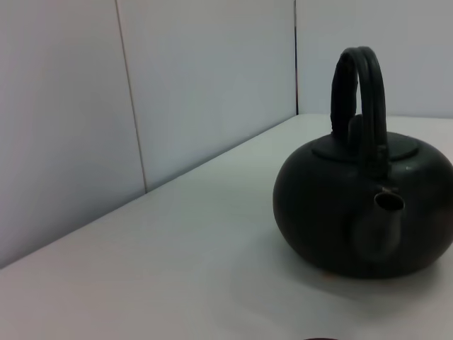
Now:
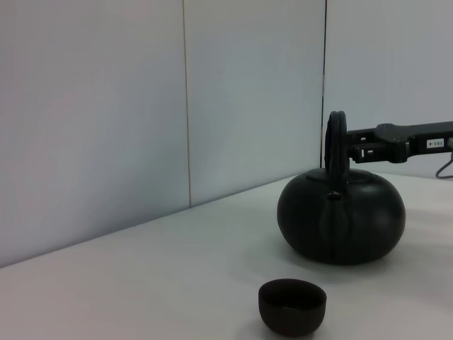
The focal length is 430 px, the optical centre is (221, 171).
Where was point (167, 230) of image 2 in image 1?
[117, 236]
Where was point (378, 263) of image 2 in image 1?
[426, 266]
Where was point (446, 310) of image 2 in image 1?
out of view
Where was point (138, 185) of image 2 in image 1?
[67, 176]
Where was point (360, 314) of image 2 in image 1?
out of view
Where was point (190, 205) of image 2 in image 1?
[146, 188]
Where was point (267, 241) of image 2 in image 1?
[260, 242]
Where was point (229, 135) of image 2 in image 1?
[187, 88]
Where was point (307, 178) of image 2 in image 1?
[315, 154]
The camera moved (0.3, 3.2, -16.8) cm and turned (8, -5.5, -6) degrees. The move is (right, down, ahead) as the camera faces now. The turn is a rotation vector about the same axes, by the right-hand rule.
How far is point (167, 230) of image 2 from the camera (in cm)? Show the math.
Same point in image 1: (117, 236)
Lens distortion: small
Without the rotation = (117, 236) rotated by (-8, 5.5, 6) degrees = (148, 288)
Disparity in y = 288 - 230 = 58 px
Pixels from centre = 288 - 171 = 117 px
Depth = (focal length * move down - pixels from centre * move ahead) / disparity = (430 * 3.2 - 117 * (-16.8)) / 58 = (1376 - (-1965.6)) / 58 = 3341.6 / 58 = 57.6 cm
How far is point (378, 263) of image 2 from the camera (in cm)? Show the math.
Same point in image 1: (426, 266)
Lens distortion: small
Without the rotation = (426, 266) rotated by (-8, 5.5, 6) degrees = (475, 364)
Disparity in y = 364 - 263 = 101 px
Pixels from centre = 364 - 171 = 193 px
Depth = (focal length * move down - pixels from centre * move ahead) / disparity = (430 * 3.2 - 193 * (-16.8)) / 101 = (1376 - (-3242.4)) / 101 = 4618.4 / 101 = 45.7 cm
